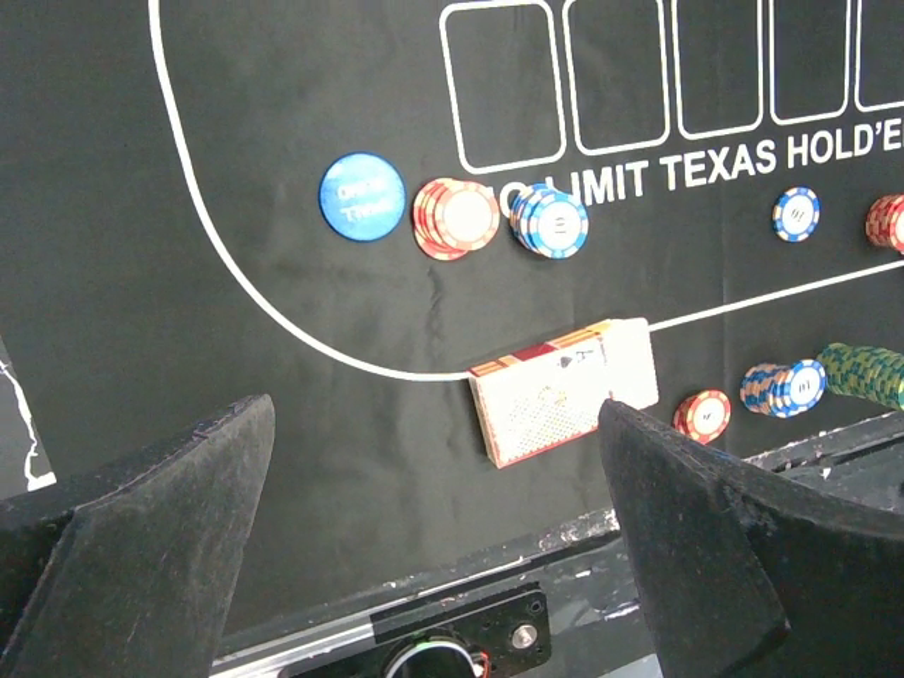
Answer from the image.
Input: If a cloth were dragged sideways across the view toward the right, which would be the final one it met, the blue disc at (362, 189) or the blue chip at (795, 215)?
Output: The blue chip
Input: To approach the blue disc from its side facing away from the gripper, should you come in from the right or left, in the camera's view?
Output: Left
